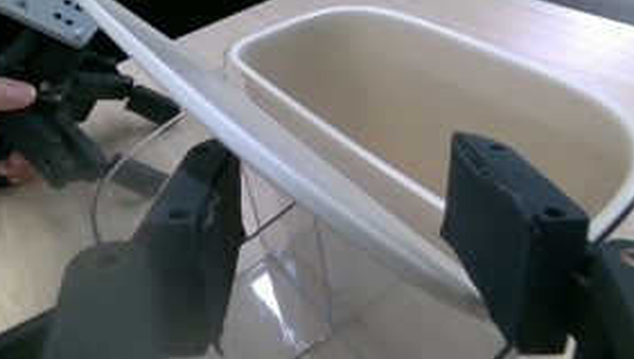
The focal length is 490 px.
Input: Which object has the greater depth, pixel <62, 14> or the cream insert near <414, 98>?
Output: Probably pixel <62, 14>.
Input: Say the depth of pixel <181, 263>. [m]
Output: Depth: 0.075 metres.
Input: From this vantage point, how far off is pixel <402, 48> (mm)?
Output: 223 millimetres or so.
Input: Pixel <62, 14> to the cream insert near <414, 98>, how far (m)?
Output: ~0.223 metres
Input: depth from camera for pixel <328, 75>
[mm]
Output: The camera is 247 millimetres from pixel <328, 75>.
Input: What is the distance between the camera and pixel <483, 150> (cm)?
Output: Maybe 9.5 centimetres.
